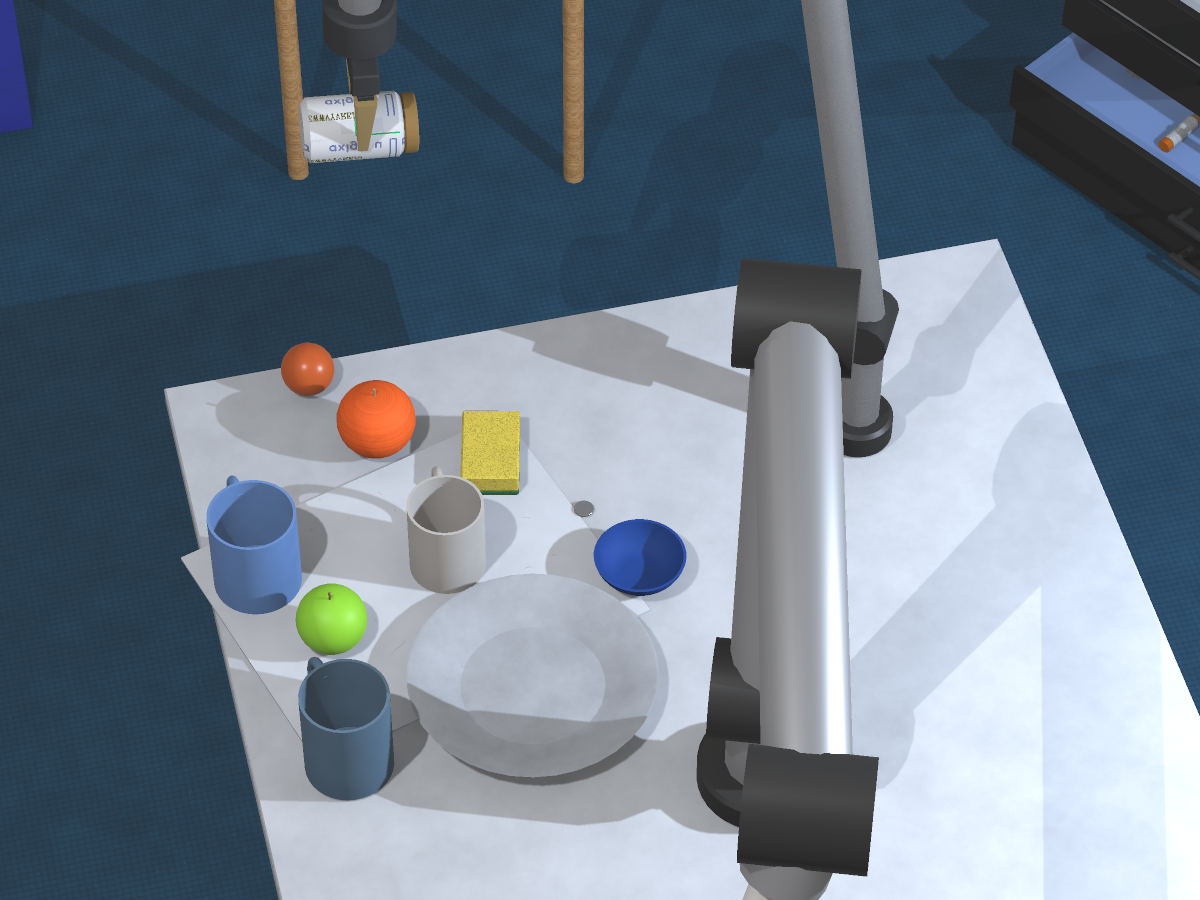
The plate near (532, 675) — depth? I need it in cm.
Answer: around 387 centimetres
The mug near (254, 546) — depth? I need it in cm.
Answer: around 397 centimetres
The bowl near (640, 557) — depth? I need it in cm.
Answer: around 396 centimetres
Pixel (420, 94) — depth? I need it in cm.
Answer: around 543 centimetres
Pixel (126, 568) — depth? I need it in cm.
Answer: around 489 centimetres
